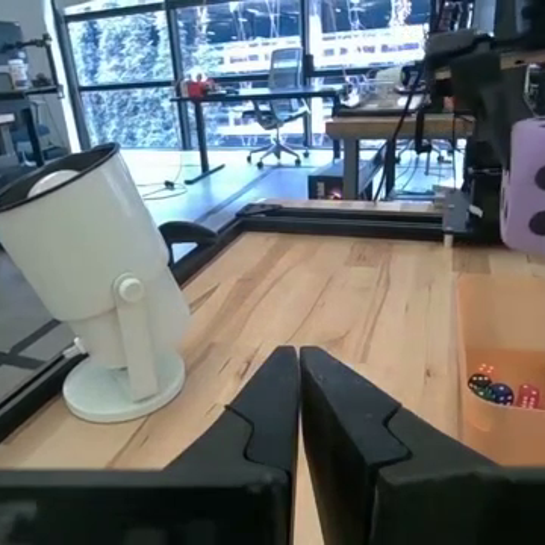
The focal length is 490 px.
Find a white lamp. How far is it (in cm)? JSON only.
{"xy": [70, 220], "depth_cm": 32.1}
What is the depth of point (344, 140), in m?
1.943
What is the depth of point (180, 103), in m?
4.885
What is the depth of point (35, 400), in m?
0.407
